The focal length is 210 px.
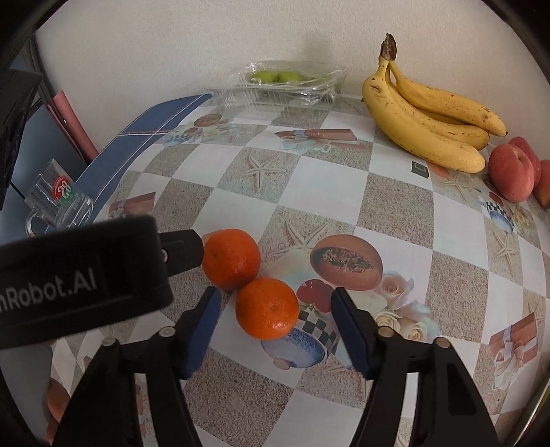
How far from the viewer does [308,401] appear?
0.10 m

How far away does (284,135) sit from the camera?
0.722 ft

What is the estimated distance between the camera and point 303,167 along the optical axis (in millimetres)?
186

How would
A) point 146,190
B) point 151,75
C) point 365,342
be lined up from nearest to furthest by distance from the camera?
point 365,342 < point 146,190 < point 151,75

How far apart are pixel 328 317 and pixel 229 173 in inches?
6.14

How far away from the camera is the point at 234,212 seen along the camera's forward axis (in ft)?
0.57

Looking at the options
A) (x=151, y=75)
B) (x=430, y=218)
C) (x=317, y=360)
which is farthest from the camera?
(x=151, y=75)

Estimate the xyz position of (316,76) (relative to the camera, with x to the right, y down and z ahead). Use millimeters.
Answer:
(60, -227, 233)

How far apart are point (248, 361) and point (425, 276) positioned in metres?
0.13

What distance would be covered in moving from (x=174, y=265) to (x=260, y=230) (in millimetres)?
89

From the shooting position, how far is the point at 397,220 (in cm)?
14.4

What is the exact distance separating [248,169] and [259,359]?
0.16m

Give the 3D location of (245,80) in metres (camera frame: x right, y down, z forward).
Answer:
(-0.048, -0.264, 0.284)

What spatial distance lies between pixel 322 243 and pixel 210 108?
31.6 cm

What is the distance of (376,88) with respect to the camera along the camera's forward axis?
16.9 cm

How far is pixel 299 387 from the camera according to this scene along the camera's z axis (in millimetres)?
103

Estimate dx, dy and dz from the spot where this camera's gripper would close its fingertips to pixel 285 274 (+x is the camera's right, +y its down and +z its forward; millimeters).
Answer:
(7, -11, 13)

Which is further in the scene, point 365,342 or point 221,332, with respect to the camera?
point 221,332

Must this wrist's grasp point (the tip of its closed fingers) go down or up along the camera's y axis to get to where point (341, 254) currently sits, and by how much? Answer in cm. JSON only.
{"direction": "up", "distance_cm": 2.4}

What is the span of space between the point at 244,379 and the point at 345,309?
7.8 cm

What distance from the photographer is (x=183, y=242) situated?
86 millimetres

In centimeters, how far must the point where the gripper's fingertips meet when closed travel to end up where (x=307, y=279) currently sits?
2.4

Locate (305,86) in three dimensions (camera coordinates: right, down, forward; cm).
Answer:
(3.4, -16.3, 18.6)

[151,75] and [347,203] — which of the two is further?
[151,75]

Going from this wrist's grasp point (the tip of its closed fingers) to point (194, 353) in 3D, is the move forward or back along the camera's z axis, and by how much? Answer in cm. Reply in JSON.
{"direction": "back", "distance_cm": 6.0}

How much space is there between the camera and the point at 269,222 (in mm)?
164
